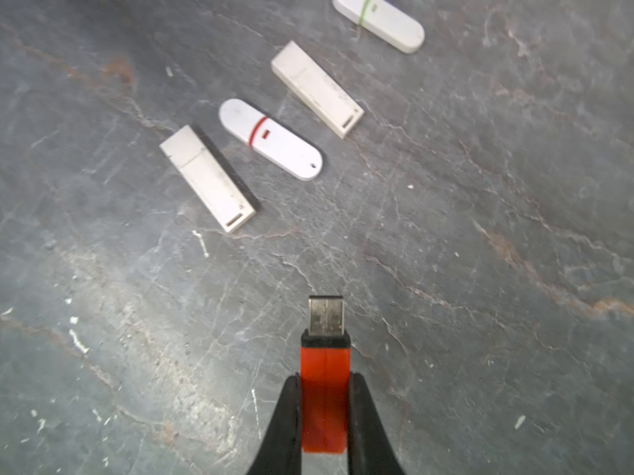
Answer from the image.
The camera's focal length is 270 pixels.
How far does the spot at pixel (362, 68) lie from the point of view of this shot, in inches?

6.4

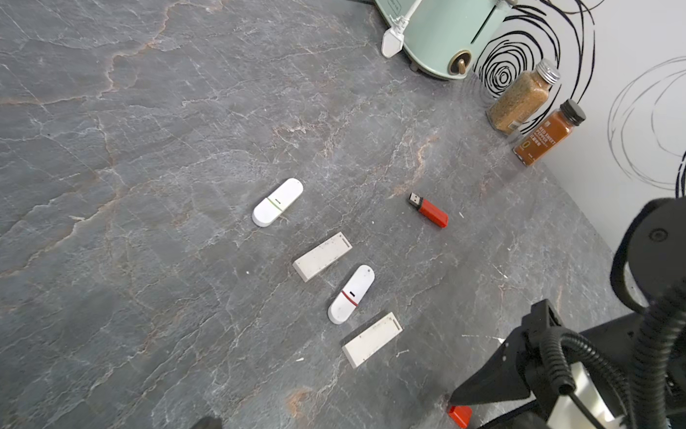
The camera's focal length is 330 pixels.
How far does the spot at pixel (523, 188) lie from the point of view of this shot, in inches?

20.9

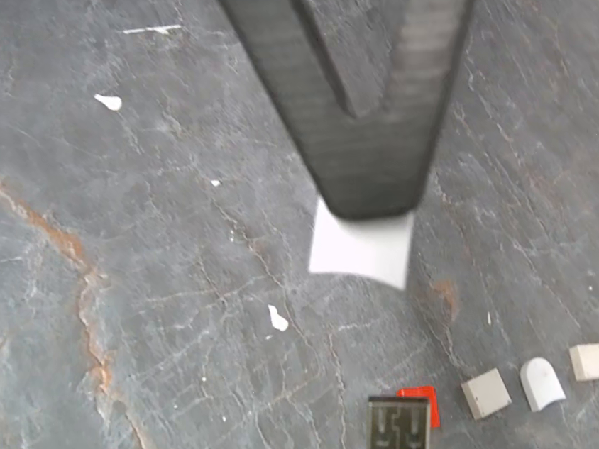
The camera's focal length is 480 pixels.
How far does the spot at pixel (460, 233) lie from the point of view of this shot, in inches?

9.5

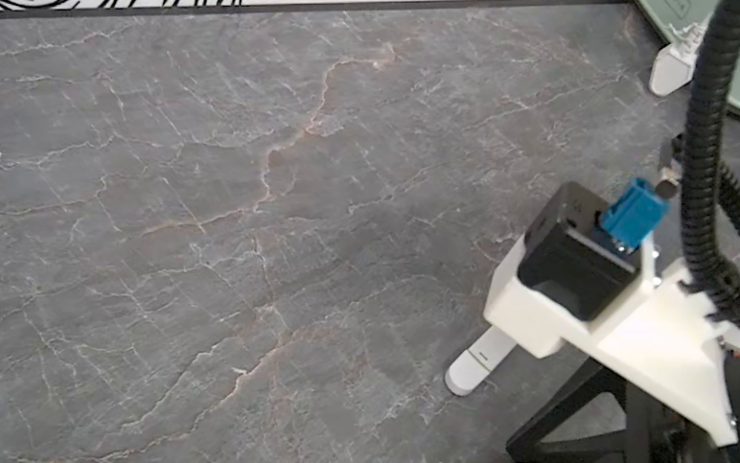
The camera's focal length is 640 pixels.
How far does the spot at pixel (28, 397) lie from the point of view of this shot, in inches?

10.5

